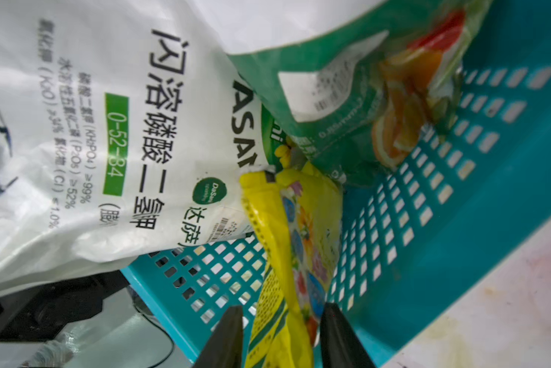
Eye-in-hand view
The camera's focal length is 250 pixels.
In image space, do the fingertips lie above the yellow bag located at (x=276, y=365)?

yes

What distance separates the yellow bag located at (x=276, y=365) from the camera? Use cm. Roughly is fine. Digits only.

7

